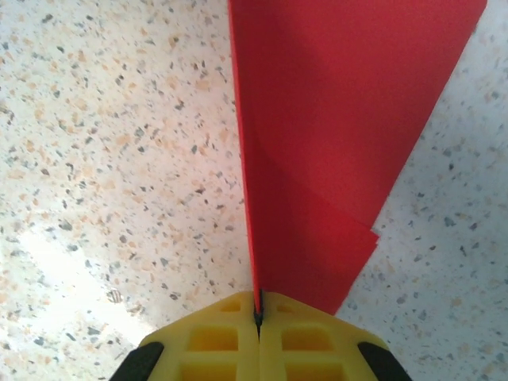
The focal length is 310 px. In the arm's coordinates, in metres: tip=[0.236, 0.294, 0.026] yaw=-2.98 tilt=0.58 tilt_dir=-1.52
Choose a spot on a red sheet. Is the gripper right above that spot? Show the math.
Red sheet: at (341, 79)
Spot straight below the gripper: (256, 298)
Gap right in the image ≈ 0.032 m
Gap up in the image ≈ 0.079 m
Image right, in the arm's axes = (cos(yaw), sin(yaw)) = (cos(-2.98), sin(-2.98)) = (-0.987, -0.161)
Image up, in the arm's axes = (-sin(yaw), cos(yaw)) = (0.161, -0.987)
Move = gap right × image right + gap up × image up = 0.032 × (-0.987, -0.161) + 0.079 × (0.161, -0.987) = (-0.019, -0.083) m
Target = tip + move = (0.236, 0.294) + (-0.019, -0.083) = (0.217, 0.211) m
Distance to move = √((-0.019)² + (-0.083)²) = 0.085 m
Lined up (within 0.02 m)? 0.085 ≥ 0.02, so no
